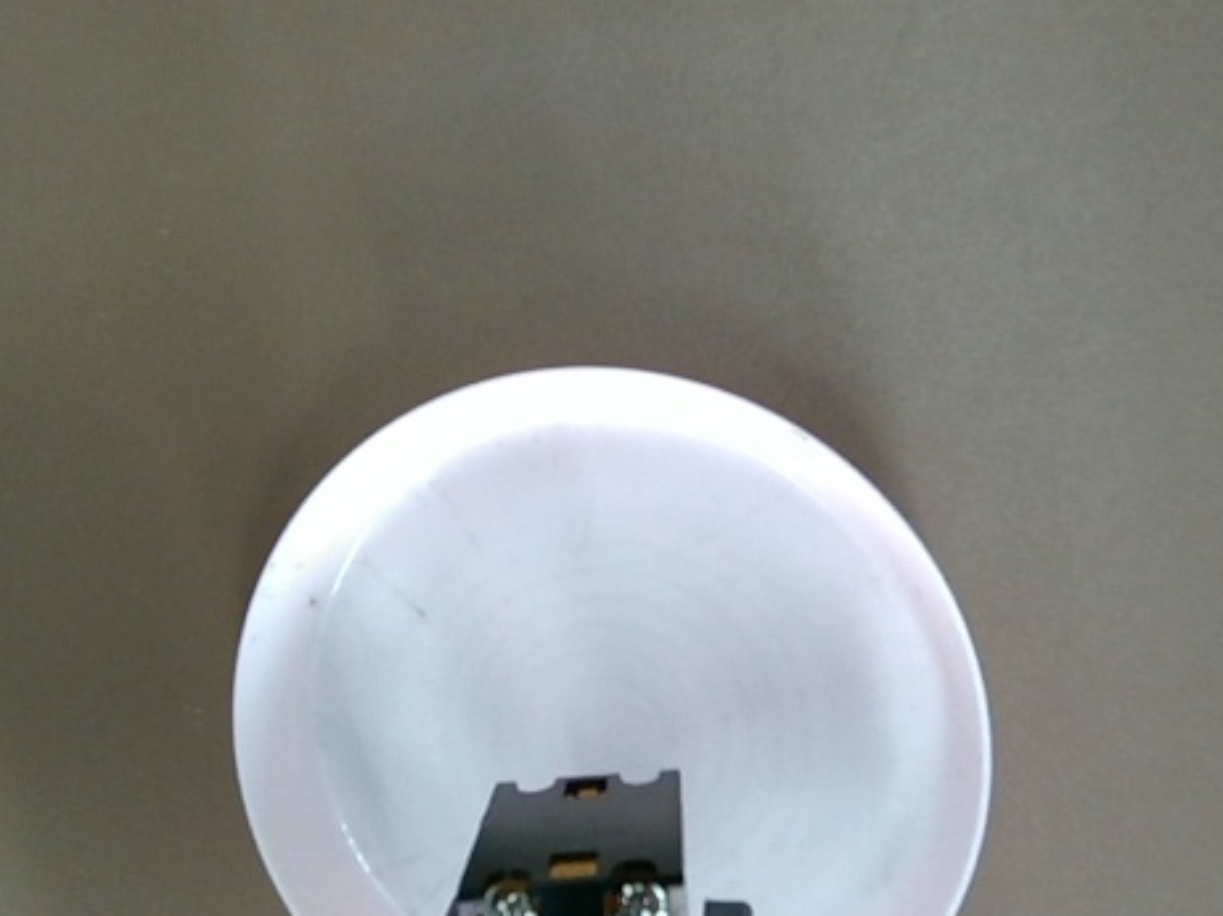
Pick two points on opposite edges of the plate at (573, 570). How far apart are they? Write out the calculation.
Actual size ~ 18.2 cm
Opposite edges: (239, 664), (987, 711)
Size in pixels = sqrt((987 - 239)**2 + (711 - 664)**2) = 749 px
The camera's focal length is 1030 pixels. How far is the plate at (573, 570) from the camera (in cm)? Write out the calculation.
Distance from the camera = focal length * actual size / size in pixels = 1030 * 18.2 / 749 = 25.0 cm
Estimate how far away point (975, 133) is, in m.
0.226
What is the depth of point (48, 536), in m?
0.276
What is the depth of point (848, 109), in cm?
22.8
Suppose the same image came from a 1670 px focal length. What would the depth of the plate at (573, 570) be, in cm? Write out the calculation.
Distance from the camera = focal length * actual size / size in pixels = 1670 * 18.2 / 749 = 40.6 cm
